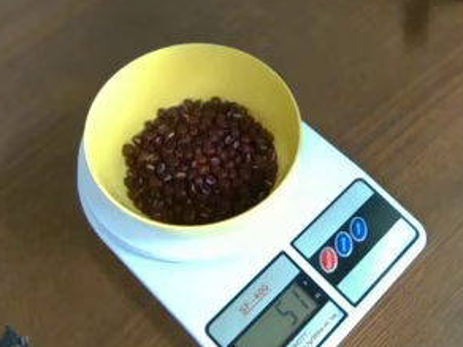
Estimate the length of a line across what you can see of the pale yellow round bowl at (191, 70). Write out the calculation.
True size ~ 12.0 cm
Edge pixels: (121, 209), (264, 65)
Size in the image = sqrt((264 - 121)**2 + (209 - 65)**2) = 203 px
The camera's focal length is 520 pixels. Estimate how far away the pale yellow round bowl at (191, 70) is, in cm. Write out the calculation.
Distance from the camera = focal length * true size / size in the image = 520 * 12.0 / 203 = 30.7 cm
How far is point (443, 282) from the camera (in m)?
0.337
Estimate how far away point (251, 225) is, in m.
0.303
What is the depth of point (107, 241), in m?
0.321
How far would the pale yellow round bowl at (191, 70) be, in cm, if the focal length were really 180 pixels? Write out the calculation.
Distance from the camera = focal length * true size / size in the image = 180 * 12.0 / 203 = 10.6 cm
